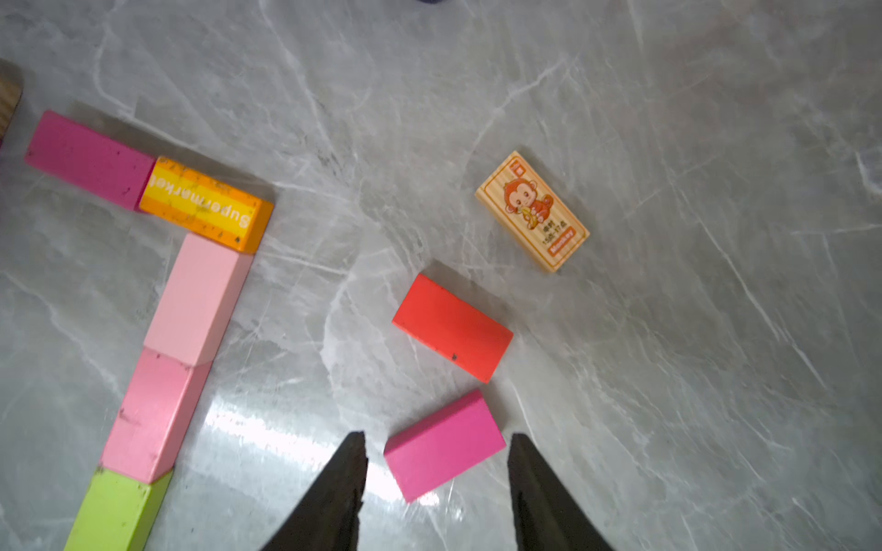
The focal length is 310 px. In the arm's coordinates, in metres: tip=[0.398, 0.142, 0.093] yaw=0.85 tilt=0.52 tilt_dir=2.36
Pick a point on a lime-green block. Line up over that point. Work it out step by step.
Lime-green block: pixel (121, 503)
Going straight down, the gripper lands at: (434, 377)
Offset right in the picture ~ -0.160 m
Offset up in the picture ~ -0.056 m
Picture right, in the arm's axes = (cos(yaw), sin(yaw)) = (cos(0.85), sin(0.85)) = (0.660, 0.751)
Picture up, in the arm's axes = (-sin(yaw), cos(yaw)) = (-0.751, 0.660)
Move = offset right * picture right + offset up * picture up = -0.160 * (0.660, 0.751) + (-0.056) * (-0.751, 0.660) = (-0.064, -0.157) m
New position = tip + move = (0.398, 0.142) + (-0.064, -0.157) = (0.334, -0.015) m
Length of the move = sqrt((-0.064)**2 + (-0.157)**2) = 0.170 m
Already lined up (within 0.02 m)? 0.170 >= 0.02, so no
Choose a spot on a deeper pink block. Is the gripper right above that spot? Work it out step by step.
Deeper pink block: pixel (117, 171)
Going straight down, the gripper lands at: (434, 377)
Offset right in the picture ~ -0.166 m
Offset up in the picture ~ 0.102 m
Picture right, in the arm's axes = (cos(yaw), sin(yaw)) = (cos(0.85), sin(0.85)) = (0.660, 0.751)
Picture up, in the arm's axes = (-sin(yaw), cos(yaw)) = (-0.751, 0.660)
Move = offset right * picture right + offset up * picture up = -0.166 * (0.660, 0.751) + 0.102 * (-0.751, 0.660) = (-0.186, -0.057) m
New position = tip + move = (0.398, 0.142) + (-0.186, -0.057) = (0.212, 0.085) m
Length of the move = sqrt((-0.186)**2 + (-0.057)**2) = 0.195 m
Lined up (within 0.02 m)? 0.195 >= 0.02, so no
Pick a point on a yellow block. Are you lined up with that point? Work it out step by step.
Yellow block: pixel (222, 213)
Going straight down, the gripper lands at: (434, 377)
Offset right in the picture ~ -0.112 m
Offset up in the picture ~ 0.082 m
Picture right, in the arm's axes = (cos(yaw), sin(yaw)) = (cos(0.85), sin(0.85)) = (0.660, 0.751)
Picture up, in the arm's axes = (-sin(yaw), cos(yaw)) = (-0.751, 0.660)
Move = offset right * picture right + offset up * picture up = -0.112 * (0.660, 0.751) + 0.082 * (-0.751, 0.660) = (-0.136, -0.030) m
New position = tip + move = (0.398, 0.142) + (-0.136, -0.030) = (0.262, 0.112) m
Length of the move = sqrt((-0.136)**2 + (-0.030)**2) = 0.139 m
Lined up (within 0.02 m)? 0.139 >= 0.02, so no
